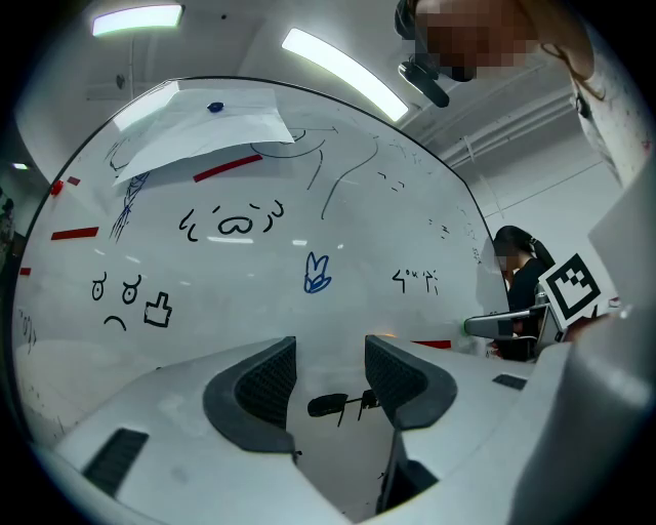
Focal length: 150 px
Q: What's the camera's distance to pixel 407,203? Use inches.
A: 9.1 in or so.
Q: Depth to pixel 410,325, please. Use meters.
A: Depth: 0.154 m.
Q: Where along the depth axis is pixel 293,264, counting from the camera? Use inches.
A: Depth: 5.1 in.
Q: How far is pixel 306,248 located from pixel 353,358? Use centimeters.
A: Somewhere around 10.6 cm.
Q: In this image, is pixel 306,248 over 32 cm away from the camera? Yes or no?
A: No.
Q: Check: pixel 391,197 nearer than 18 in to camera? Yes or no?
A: Yes.
